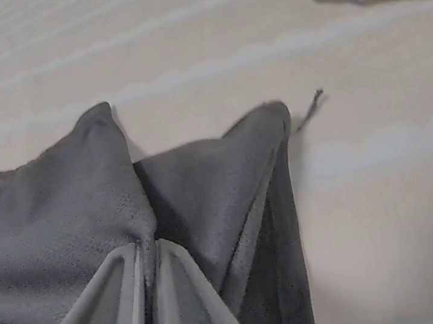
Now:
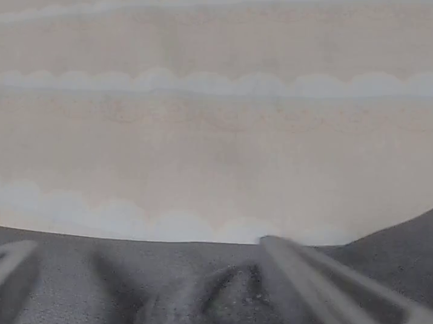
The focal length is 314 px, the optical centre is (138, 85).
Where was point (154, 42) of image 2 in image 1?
[33, 96]
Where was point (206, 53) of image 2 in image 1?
[53, 96]
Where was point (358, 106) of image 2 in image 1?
[113, 109]
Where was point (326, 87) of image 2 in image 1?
[101, 101]
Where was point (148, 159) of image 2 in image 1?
[11, 164]
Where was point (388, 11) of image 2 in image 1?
[164, 32]
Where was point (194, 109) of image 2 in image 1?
[37, 132]
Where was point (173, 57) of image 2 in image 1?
[38, 103]
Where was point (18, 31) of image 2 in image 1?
out of view
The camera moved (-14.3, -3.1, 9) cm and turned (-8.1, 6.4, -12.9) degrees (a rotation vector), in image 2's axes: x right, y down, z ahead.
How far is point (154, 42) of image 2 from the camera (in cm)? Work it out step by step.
In image 1: (33, 96)
Lens distortion: small
With the camera's turn undone = (33, 96) rotated by (8.1, -6.4, 12.9) degrees = (-3, 22)
Shift in x = -3 - 154 = -157 px
Pixels from centre = -3 - 138 = -141 px
Depth = (focal length * move right - pixels from centre * move ahead) / shift = (314 * (-14.3) - (-141) * 9) / (-157) = (-4490.2 - (-1269)) / (-157) = -3221.2 / (-157) = 20.5 cm
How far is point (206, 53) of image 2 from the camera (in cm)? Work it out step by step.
In image 1: (53, 96)
Lens distortion: small
With the camera's turn undone = (53, 96) rotated by (8.1, -6.4, 12.9) degrees = (18, 27)
Shift in x = 18 - 206 = -188 px
Pixels from centre = 18 - 138 = -120 px
Depth = (focal length * move right - pixels from centre * move ahead) / shift = (314 * (-14.3) - (-120) * 9) / (-188) = (-4490.2 - (-1080)) / (-188) = -3410.2 / (-188) = 18.1 cm
